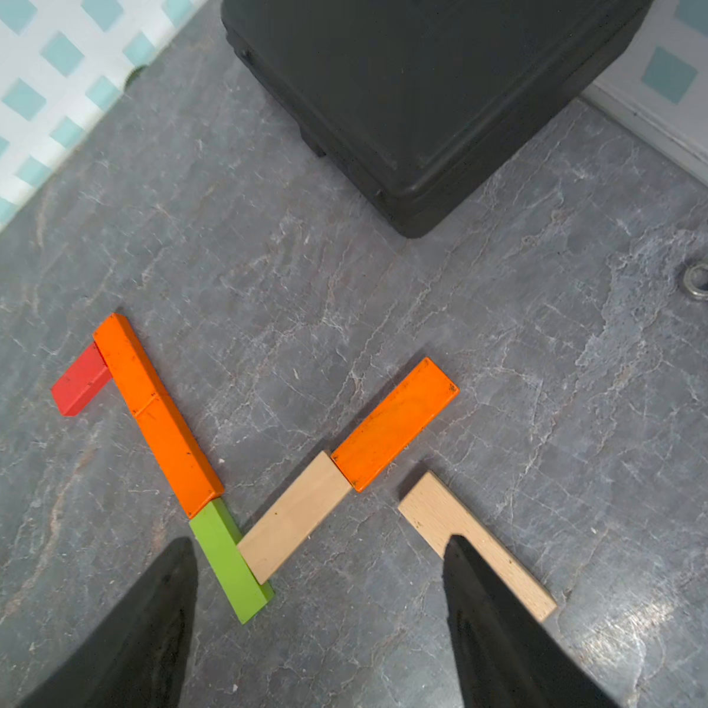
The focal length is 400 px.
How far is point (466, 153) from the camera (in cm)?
23.0
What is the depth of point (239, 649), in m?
0.278
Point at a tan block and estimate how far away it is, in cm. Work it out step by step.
Position in the image: (294, 517)
Edges: (248, 565), (338, 468)
Apparent size = √((338 - 248)² + (565 - 468)²) = 132 px
Real size ≈ 9.1 cm
Depth = focal length × real size / apparent size = 400 × 9.1 / 132 = 27.6 cm
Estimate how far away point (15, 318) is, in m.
0.416
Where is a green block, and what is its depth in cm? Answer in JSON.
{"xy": [230, 557], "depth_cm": 28.0}
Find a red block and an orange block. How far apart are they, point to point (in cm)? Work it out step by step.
Red block: at (79, 380), depth ≈ 35.4 cm
Orange block: at (396, 422), depth ≈ 25.6 cm
Gap across the image ≈ 26.4 cm
Depth gap = 35.4 - 25.6 = 9.8 cm
Distance = √(gap across the image² + depth gap²) = √(26.4² + 9.8²) = 28.2 cm
